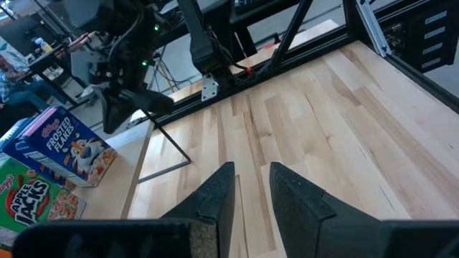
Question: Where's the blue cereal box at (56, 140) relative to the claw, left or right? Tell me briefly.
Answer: From the hand's current position, the blue cereal box at (56, 140) is to the left.

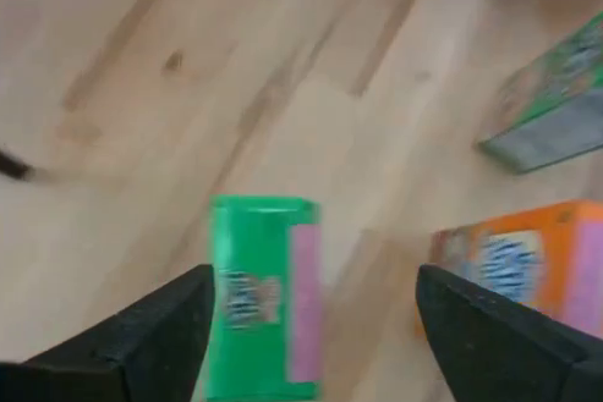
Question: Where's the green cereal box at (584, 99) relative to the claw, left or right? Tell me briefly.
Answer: From the hand's current position, the green cereal box at (584, 99) is to the right.

